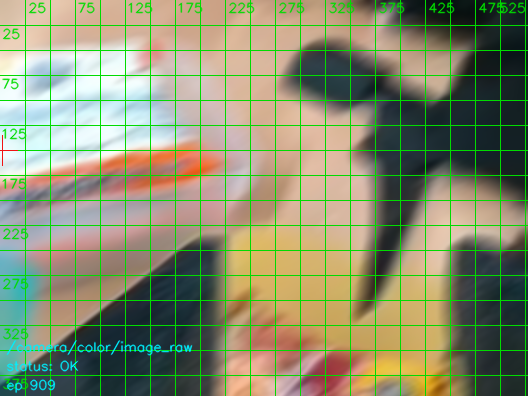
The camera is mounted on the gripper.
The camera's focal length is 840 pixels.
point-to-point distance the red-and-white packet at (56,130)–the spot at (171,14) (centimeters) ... 26
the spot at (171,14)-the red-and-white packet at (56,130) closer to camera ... red-and-white packet at (56,130)
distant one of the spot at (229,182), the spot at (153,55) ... spot at (153,55)
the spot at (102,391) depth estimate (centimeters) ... 7
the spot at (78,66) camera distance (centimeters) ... 48
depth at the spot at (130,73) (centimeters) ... 48
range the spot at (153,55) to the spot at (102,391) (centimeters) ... 48
